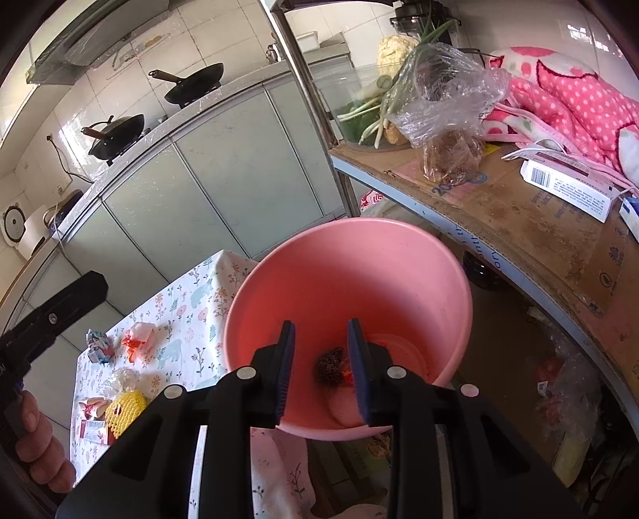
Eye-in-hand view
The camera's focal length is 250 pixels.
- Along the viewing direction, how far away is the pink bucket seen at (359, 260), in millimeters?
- About 298 millimeters
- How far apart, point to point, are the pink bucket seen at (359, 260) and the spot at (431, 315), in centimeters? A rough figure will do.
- About 11 centimeters
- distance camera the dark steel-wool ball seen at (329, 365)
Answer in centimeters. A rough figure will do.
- About 32 centimeters
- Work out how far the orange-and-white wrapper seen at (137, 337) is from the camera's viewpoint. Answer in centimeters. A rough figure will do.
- About 29 centimeters
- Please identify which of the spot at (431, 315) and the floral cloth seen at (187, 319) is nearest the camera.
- The spot at (431, 315)
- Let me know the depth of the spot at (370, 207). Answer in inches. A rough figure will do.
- About 22 inches
